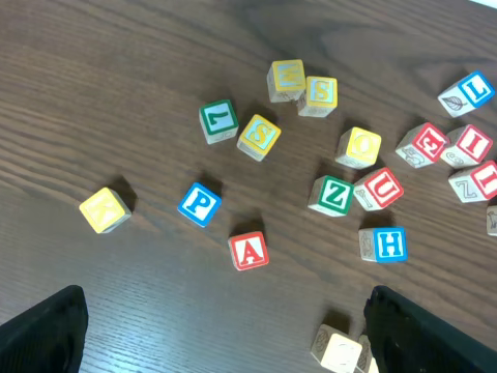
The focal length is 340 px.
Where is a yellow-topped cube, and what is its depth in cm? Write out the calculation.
Position in the image: (317, 103)
Opposite edges: (316, 77), (316, 116)
Size in pixels = 116 − 77 = 39 px
Actual size ≈ 3.8 cm
Depth = focal length × actual size ÷ size in pixels = 340 × 3.8 ÷ 39 = 33.1 cm
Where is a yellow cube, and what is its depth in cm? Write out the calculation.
Position in the image: (259, 136)
Opposite edges: (247, 154), (268, 122)
Size in pixels = √((268 − 247)² + (154 − 122)²) = 38 px
Actual size ≈ 3.6 cm
Depth = focal length × actual size ÷ size in pixels = 340 × 3.6 ÷ 38 = 32.2 cm
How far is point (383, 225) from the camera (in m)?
0.341
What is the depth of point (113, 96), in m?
0.341
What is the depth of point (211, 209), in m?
0.302
